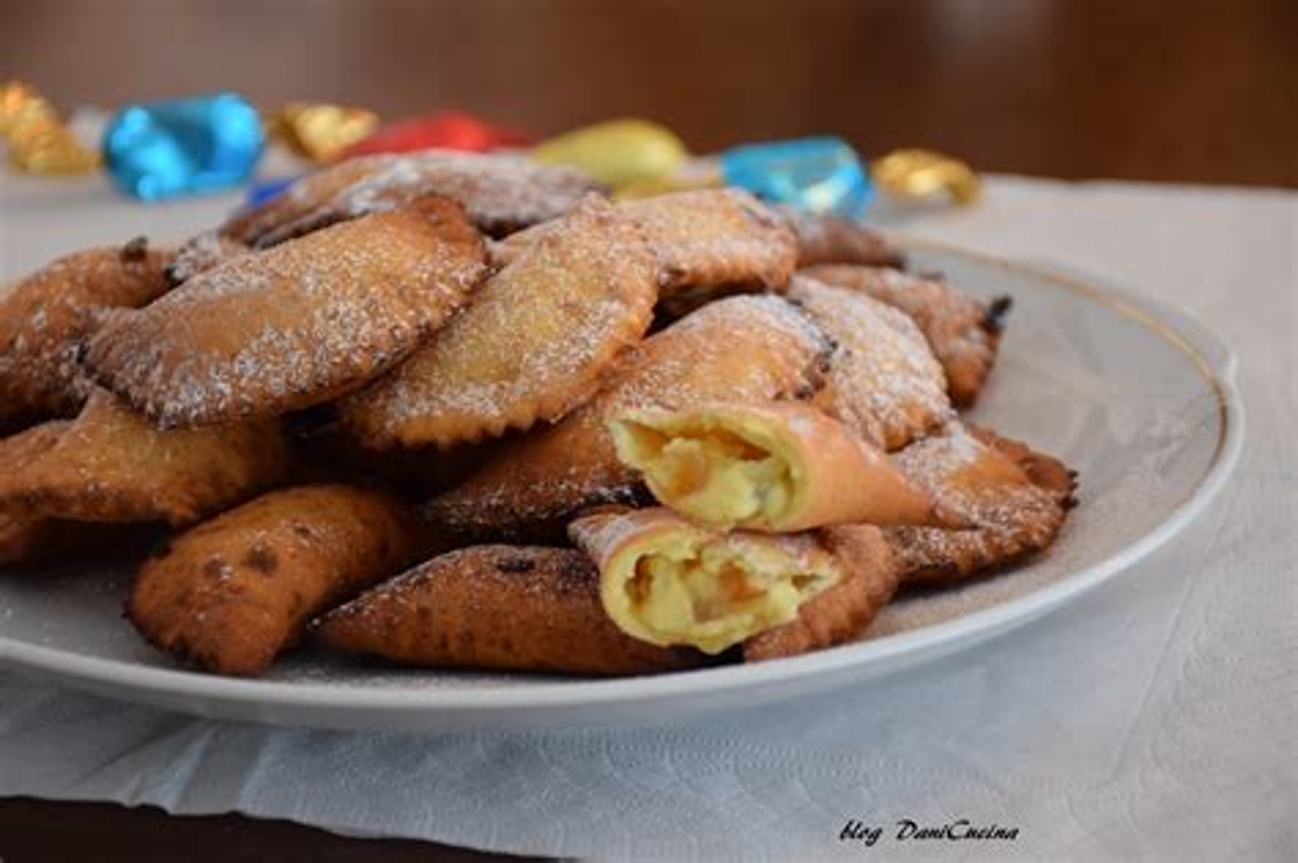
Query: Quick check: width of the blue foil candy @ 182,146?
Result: 0.031 m
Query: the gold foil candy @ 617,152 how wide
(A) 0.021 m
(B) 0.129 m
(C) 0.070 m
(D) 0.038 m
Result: (A) 0.021 m
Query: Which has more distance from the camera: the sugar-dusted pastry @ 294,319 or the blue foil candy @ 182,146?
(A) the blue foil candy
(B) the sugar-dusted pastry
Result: (A) the blue foil candy
